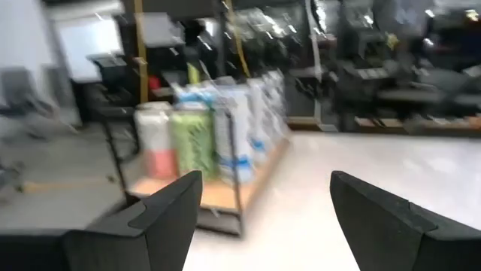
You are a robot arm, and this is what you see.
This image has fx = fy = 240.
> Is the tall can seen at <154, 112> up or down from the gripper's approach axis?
down
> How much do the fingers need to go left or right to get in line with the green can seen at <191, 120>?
8.9 centimetres to the left
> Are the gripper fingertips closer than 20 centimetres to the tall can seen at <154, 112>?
no
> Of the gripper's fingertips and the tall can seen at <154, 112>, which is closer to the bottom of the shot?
the gripper's fingertips
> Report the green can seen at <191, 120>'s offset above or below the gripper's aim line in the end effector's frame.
4.6 centimetres down
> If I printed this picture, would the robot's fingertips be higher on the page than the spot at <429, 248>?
yes
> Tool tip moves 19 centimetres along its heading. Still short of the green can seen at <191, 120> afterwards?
yes
